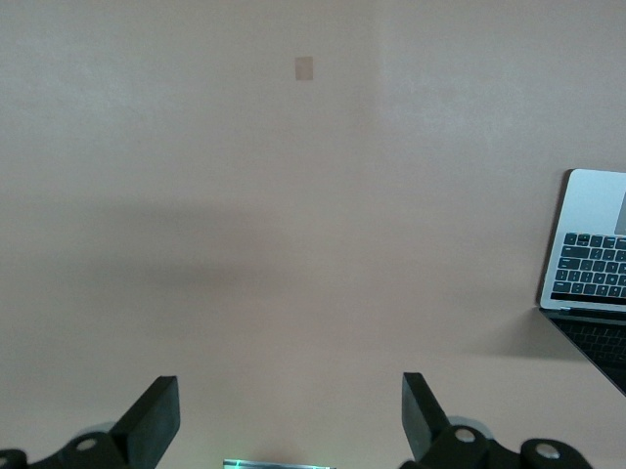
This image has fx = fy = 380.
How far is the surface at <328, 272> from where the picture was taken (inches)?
Around 22.3 inches.
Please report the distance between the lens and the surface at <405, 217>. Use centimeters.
I'd estimate 54.6 centimeters.
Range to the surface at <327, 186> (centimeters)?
Close to 53.7 centimeters.
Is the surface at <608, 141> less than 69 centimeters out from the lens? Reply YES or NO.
YES
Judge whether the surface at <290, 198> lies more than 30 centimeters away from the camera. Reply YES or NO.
YES
